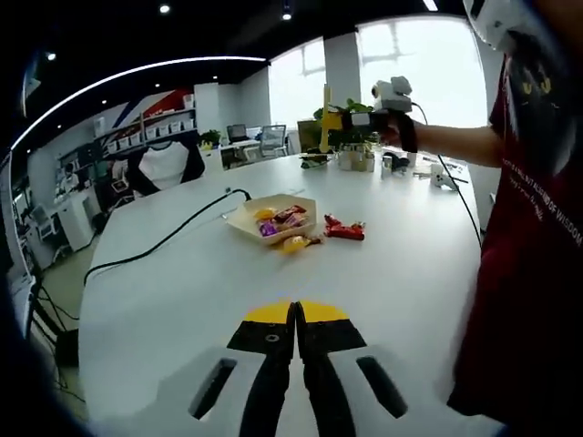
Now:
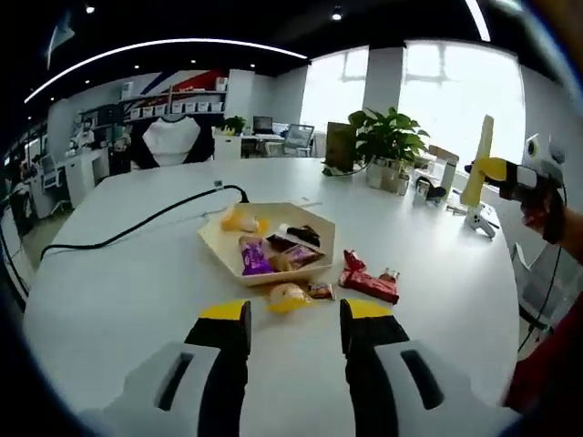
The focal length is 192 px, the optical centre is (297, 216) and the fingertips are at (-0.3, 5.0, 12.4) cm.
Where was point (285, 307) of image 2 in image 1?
[293, 247]
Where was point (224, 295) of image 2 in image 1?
[256, 257]
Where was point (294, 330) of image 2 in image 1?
[302, 262]
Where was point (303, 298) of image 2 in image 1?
[303, 242]
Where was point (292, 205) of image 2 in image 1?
[284, 194]
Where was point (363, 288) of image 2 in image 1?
[340, 233]
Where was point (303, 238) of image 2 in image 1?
[295, 212]
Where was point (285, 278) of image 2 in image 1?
[290, 234]
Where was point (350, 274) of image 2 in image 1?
[330, 228]
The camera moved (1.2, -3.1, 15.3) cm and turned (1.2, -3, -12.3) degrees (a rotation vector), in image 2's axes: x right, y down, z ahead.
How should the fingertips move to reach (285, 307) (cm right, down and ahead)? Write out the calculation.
In image 1: (293, 247)
Lens distortion: too large to triangulate
Depth by eye ≈ 17.7 cm
Right of the camera ≈ -1.2 cm
Down from the camera ≈ 9.1 cm
Offset = (right, down, depth) − fingertips = (-1.2, 9.1, 17.7) − (-0.3, 5.0, 12.4) = (-0.9, 4.1, 5.3) cm
Would the fingertips close on that exact spot? no
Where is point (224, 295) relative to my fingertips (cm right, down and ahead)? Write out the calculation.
In image 1: (256, 257)
Lens distortion: too large to triangulate
Depth by eye ≈ 20.1 cm
Right of the camera ≈ -8.6 cm
Down from the camera ≈ 9.4 cm
Offset = (right, down, depth) − fingertips = (-8.6, 9.4, 20.1) − (-0.3, 5.0, 12.4) = (-8.3, 4.4, 7.7) cm
Would the fingertips close on that exact spot? no
